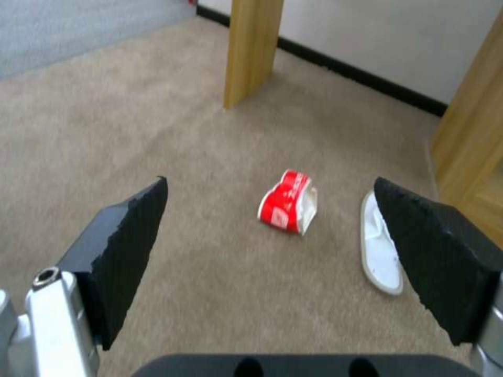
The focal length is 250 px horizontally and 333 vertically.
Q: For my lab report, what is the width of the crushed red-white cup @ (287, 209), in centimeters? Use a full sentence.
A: For the crushed red-white cup @ (287, 209), the width is 11.4 cm.
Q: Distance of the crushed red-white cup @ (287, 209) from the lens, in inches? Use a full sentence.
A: From where the picture was taken, the crushed red-white cup @ (287, 209) is about 21.5 in away.
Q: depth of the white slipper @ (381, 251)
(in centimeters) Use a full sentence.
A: The white slipper @ (381, 251) appears at a camera distance of 53.2 cm.
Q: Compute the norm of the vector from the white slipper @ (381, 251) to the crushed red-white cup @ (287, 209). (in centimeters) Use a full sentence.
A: The actual distance between the white slipper @ (381, 251) and the crushed red-white cup @ (287, 209) is close to 21.0 cm.
